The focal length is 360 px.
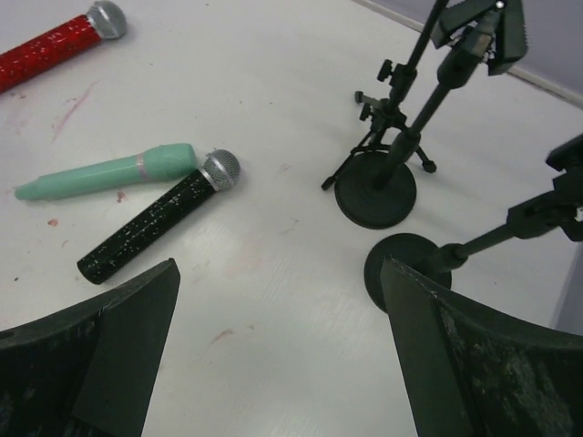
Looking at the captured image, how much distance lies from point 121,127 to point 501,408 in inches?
21.92

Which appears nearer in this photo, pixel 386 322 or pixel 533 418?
pixel 533 418

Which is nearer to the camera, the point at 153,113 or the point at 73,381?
the point at 73,381

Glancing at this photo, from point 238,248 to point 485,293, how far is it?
32.3 centimetres

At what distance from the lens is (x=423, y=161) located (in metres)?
0.485

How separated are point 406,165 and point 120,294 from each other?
46.1 centimetres

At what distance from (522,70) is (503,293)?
35.3 cm

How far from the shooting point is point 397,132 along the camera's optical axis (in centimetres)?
51.7

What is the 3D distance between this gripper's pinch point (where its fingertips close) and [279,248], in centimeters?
31.7

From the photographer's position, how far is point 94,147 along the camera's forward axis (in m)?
0.502

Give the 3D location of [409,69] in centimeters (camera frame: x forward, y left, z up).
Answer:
(34.2, -11.1, 14.5)

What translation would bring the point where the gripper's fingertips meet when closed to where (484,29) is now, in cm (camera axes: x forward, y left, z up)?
(4.9, -11.3, 12.7)

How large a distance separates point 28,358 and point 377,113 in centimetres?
41.2

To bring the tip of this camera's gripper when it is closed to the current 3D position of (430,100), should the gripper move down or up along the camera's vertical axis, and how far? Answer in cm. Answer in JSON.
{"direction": "up", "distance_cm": 11.8}

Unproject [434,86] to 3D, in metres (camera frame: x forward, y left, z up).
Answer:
(0.541, -0.213, 0.203)

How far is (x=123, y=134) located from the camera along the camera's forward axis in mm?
508

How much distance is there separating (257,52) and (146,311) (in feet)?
1.723

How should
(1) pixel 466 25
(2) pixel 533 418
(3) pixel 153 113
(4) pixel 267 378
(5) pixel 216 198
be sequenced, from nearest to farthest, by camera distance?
(2) pixel 533 418 → (1) pixel 466 25 → (4) pixel 267 378 → (5) pixel 216 198 → (3) pixel 153 113

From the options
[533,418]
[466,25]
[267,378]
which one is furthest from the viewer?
[267,378]

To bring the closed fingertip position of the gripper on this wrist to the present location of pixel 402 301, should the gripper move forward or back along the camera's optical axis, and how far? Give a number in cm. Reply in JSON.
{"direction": "back", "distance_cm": 2.7}

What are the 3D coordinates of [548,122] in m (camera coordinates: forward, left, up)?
(0.527, -0.380, 0.146)

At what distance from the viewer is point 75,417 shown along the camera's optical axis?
0.079 metres

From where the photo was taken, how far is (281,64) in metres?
0.547

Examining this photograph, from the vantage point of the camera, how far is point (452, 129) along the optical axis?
1.707 feet

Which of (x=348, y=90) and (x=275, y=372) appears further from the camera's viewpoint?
(x=348, y=90)

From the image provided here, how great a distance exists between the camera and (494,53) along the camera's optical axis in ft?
0.669

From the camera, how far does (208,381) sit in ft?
1.373
